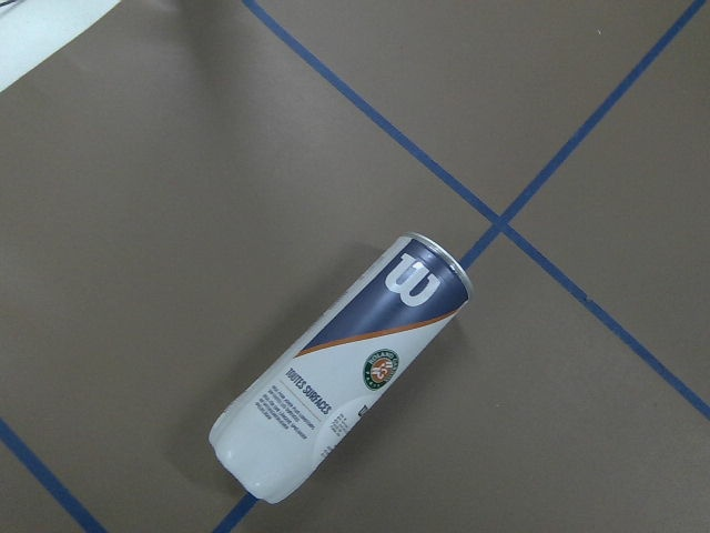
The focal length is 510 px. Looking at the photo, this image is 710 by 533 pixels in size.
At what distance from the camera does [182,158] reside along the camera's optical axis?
455mm

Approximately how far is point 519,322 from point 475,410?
86 millimetres

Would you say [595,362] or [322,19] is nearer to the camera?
[595,362]

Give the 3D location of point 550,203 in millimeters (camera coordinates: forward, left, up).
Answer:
(482, -183, 61)

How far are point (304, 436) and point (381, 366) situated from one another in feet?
0.227

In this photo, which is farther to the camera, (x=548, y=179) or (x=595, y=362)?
(x=548, y=179)

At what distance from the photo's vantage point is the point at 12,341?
40.5 centimetres

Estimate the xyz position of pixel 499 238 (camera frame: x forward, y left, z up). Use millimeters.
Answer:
(469, -132, 28)

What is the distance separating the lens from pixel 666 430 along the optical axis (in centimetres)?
44.2

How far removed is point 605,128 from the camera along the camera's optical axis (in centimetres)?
50.8

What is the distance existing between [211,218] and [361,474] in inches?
9.71

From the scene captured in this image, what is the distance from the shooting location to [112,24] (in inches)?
18.83

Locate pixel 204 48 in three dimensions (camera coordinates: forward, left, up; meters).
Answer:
(0.483, 0.141, 0.207)

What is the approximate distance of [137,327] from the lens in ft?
1.370

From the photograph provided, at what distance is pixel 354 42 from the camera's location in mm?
502

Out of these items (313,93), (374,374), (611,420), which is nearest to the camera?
(374,374)

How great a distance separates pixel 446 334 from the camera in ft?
1.450

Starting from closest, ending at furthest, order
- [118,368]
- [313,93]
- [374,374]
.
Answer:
[374,374] → [118,368] → [313,93]

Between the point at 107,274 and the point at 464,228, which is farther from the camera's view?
the point at 464,228

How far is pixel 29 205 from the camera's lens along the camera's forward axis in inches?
16.96

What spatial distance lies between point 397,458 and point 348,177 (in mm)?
245

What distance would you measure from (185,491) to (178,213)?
224 mm
